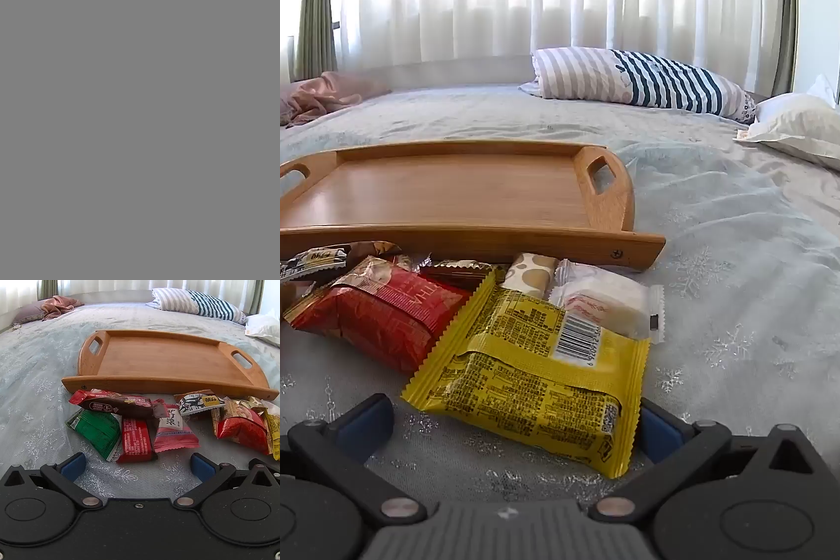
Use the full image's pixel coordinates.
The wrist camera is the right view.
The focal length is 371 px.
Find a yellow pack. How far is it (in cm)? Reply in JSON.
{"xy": [539, 368], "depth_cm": 14.3}
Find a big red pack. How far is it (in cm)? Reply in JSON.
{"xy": [385, 309], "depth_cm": 15.2}
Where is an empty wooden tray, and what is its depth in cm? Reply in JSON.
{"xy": [435, 195], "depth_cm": 31.7}
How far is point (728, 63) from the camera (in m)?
1.235
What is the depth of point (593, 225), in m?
0.264
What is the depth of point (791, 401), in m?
0.138
